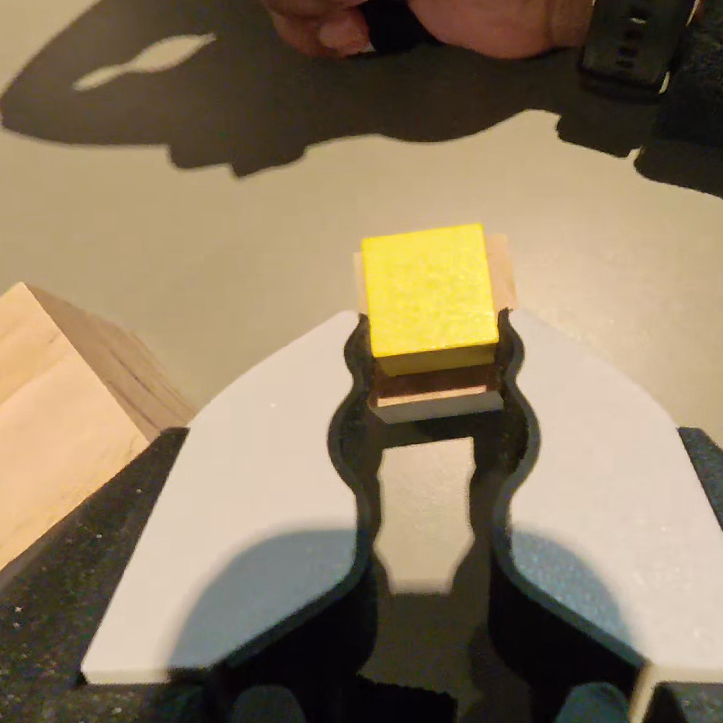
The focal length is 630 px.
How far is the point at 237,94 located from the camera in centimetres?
21.5

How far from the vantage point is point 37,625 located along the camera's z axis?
0.071m

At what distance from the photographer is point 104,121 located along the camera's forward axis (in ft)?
0.722

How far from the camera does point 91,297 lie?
20.8 cm

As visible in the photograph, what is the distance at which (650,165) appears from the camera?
7.33 inches

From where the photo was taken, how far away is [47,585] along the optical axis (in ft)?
0.247
